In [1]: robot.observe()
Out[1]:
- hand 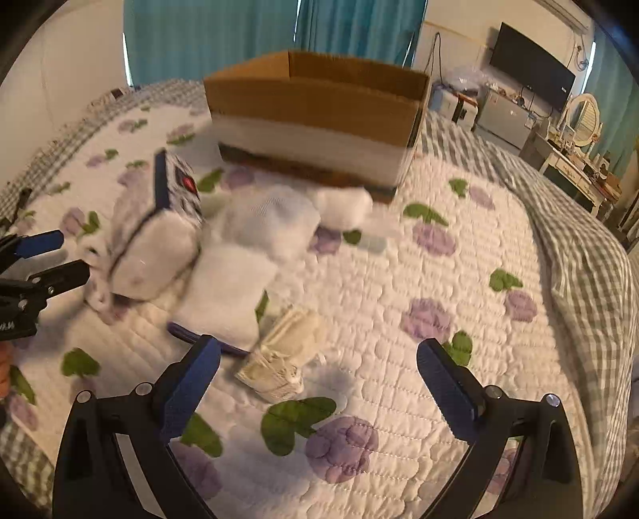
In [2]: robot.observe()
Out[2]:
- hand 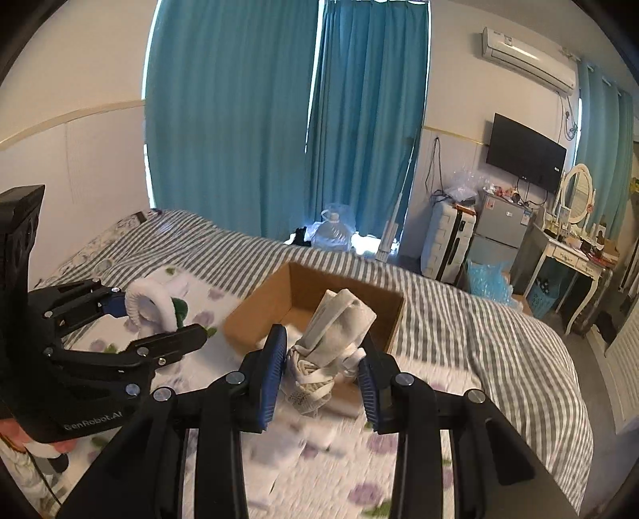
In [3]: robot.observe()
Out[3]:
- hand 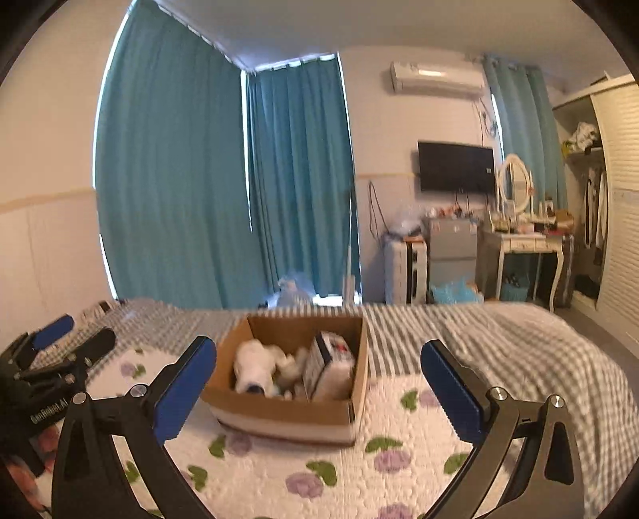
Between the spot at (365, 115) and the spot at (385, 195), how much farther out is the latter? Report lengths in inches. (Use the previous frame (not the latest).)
About 11.1 in.
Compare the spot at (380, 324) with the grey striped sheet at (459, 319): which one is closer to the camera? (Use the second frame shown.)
The spot at (380, 324).
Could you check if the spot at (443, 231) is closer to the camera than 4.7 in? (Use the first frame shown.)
Nope.
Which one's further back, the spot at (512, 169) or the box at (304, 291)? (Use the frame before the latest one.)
The spot at (512, 169).
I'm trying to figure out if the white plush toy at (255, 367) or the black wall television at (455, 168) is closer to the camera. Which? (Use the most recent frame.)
The white plush toy.
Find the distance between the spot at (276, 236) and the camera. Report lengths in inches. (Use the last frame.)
About 89.1 in.
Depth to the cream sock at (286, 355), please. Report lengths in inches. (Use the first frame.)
About 5.1 in.
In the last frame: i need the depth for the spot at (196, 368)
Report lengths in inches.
About 3.3 in.
